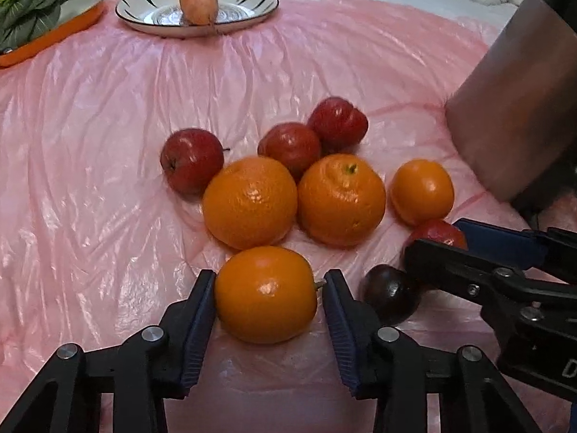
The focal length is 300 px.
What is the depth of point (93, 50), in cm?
19.8
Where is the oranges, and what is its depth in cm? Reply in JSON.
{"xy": [341, 197], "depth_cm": 12.6}
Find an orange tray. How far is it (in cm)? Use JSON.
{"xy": [74, 21], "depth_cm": 22.8}
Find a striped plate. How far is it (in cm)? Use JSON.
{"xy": [257, 5], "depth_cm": 30.8}
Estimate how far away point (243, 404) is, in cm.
9.1
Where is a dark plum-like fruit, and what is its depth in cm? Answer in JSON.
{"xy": [389, 293], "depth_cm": 11.0}
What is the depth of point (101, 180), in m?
0.130
